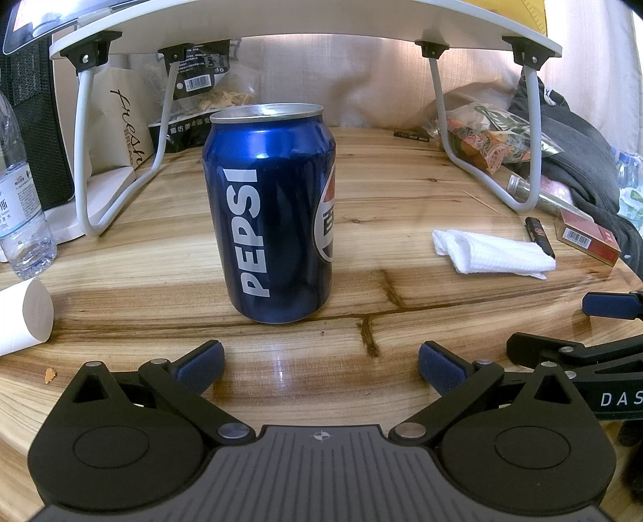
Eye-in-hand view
### Give me the depth of the spot at pixel <193, 366>.
4.2 inches

### Tell me whether the blue Pepsi can is closer to the camera than the spot at pixel <410, 112>. Return a boolean.
True

### At which pixel can you see the white folding stand, and how far away, in inches?
<535, 134>, 8.6 inches

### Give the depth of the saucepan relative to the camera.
Not in this picture

### Which is farther from the spot the photo was taken from, the spot at pixel <118, 140> or the spot at pixel <578, 317>?
The spot at pixel <118, 140>

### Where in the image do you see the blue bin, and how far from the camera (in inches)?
Blue bin not visible

